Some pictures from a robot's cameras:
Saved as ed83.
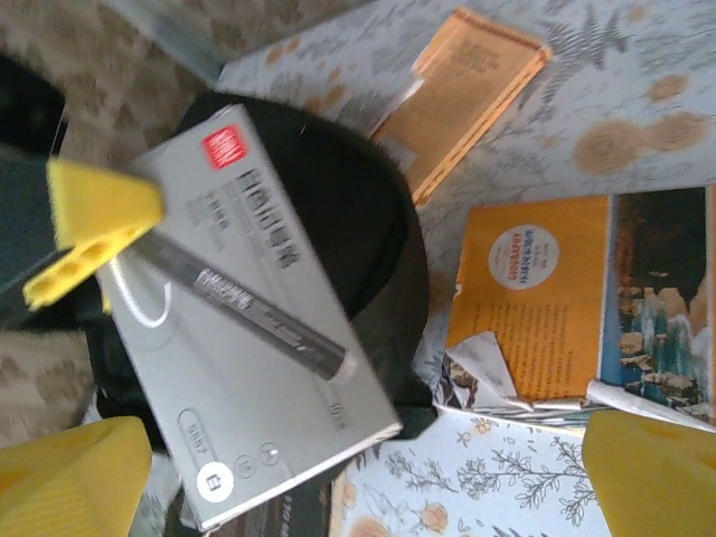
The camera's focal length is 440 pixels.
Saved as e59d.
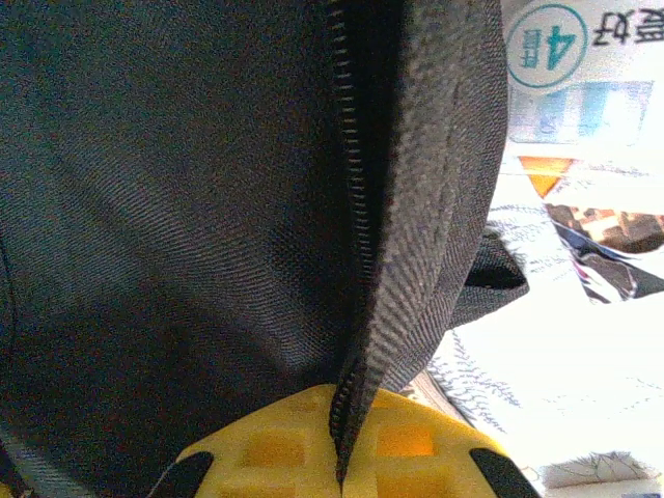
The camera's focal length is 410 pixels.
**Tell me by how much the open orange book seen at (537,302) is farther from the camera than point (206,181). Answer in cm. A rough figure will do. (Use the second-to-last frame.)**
12cm

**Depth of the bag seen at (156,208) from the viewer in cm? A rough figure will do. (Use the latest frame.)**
14cm

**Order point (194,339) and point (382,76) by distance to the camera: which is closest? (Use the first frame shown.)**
point (194,339)

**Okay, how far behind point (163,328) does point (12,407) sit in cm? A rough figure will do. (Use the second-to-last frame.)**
44cm

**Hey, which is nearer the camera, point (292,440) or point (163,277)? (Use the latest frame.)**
point (292,440)

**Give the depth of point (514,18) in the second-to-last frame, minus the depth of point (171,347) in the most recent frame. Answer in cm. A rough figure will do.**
26cm

